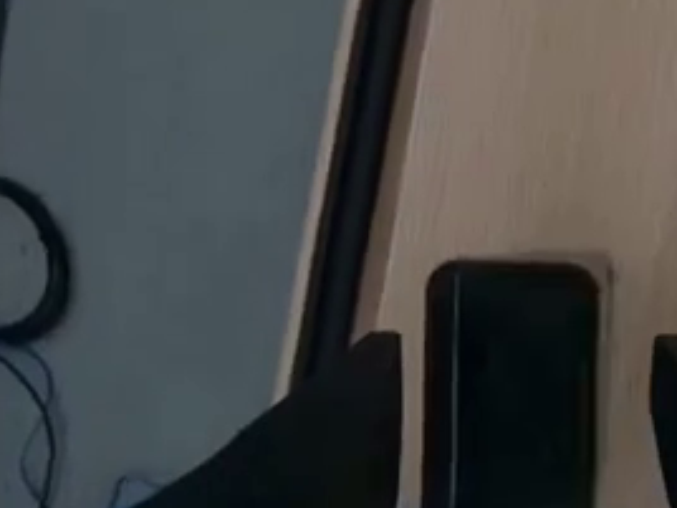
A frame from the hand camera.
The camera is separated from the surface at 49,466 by 140.6cm.
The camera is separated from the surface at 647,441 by 20.8cm.
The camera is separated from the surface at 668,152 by 20.4cm.
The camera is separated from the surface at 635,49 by 20.7cm.
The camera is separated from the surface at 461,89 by 22.4cm.
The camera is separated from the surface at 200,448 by 130.4cm.
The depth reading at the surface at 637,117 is 20.7cm.
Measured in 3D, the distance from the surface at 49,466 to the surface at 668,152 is 137.1cm.
